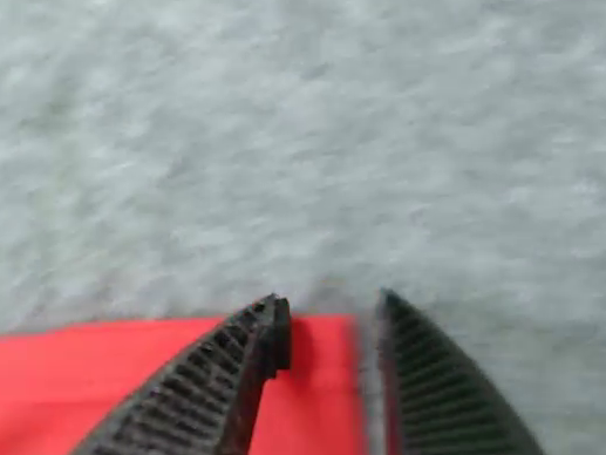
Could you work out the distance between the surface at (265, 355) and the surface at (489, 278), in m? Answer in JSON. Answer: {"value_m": 0.060}
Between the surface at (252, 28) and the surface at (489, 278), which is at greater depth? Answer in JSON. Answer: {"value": "surface at (252, 28)"}
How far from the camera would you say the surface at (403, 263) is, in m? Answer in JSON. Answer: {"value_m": 0.141}
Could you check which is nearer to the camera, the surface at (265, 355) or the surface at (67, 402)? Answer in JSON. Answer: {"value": "surface at (265, 355)"}
